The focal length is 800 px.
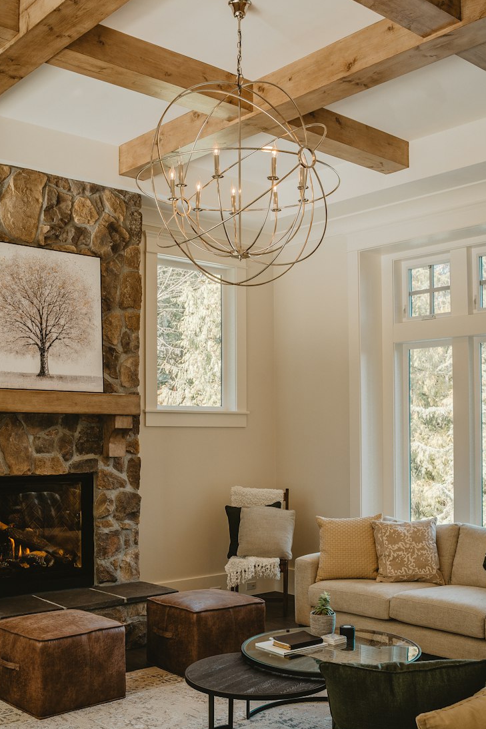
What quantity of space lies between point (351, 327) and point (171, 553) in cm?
218

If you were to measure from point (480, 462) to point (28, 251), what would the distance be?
328cm

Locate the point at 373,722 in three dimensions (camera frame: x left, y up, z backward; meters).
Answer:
(-0.34, -0.92, -2.01)

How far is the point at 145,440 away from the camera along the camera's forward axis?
583cm

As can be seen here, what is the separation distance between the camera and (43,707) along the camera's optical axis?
366cm

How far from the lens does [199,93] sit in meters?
3.97

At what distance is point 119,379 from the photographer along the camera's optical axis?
17.6 ft

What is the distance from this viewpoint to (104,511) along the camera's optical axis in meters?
5.24

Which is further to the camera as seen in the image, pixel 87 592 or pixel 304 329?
pixel 304 329

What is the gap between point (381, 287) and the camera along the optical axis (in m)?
6.13

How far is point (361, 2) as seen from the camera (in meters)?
3.04

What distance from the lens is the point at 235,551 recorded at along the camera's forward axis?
19.1ft

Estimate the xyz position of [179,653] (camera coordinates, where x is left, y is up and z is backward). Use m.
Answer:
(0.35, -1.58, -4.29)

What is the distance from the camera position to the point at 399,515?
5.92m

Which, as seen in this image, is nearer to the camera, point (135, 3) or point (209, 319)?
point (135, 3)

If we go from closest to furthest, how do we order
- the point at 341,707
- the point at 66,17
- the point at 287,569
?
the point at 341,707 → the point at 66,17 → the point at 287,569

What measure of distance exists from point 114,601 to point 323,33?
3301mm

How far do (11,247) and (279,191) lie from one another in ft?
7.25

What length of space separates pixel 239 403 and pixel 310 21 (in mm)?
3427

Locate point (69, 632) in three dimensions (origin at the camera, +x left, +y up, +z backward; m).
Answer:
(0.84, -1.30, -3.82)

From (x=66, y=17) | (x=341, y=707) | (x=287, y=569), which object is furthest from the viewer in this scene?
(x=287, y=569)

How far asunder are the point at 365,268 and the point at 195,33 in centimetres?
271
